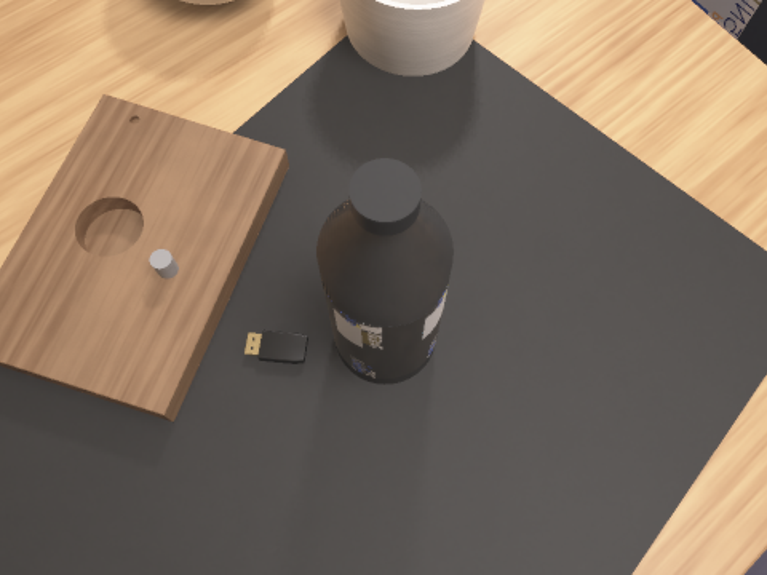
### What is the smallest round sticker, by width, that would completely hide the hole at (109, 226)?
43 millimeters

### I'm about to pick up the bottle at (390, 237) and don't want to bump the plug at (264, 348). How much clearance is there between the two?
18 millimeters

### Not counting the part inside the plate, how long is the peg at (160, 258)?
17 millimeters

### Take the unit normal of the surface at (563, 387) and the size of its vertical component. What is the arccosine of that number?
0 degrees

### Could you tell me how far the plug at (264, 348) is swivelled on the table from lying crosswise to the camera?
6 degrees

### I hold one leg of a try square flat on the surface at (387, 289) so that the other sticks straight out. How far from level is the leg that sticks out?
27 degrees

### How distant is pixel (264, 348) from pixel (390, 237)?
190 millimeters

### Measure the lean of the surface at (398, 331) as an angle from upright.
0 degrees

